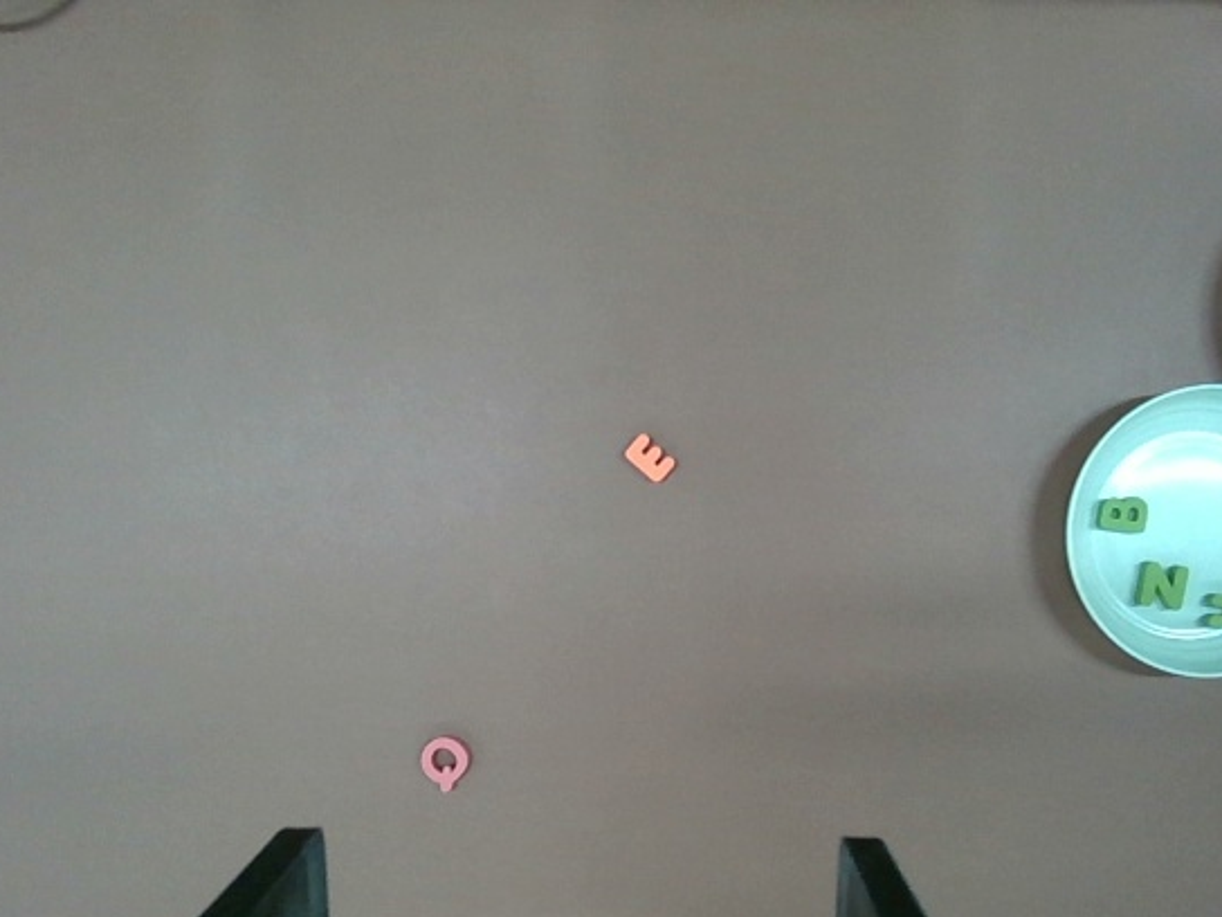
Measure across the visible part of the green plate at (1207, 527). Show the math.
Actual span ≈ 19.7 cm
Edges: (1208, 385), (1208, 675)
Span in pixels = 675 − 385 = 290 px
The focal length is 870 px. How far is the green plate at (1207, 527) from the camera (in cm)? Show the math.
Distance = focal length × actual span ÷ span in pixels = 870 × 19.7 ÷ 290 = 59.1 cm
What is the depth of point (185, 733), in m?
0.620
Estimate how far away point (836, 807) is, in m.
0.619
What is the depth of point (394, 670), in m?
0.618
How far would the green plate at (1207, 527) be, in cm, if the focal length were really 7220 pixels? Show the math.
Distance = focal length × actual span ÷ span in pixels = 7220 × 19.7 ÷ 290 = 490.5 cm
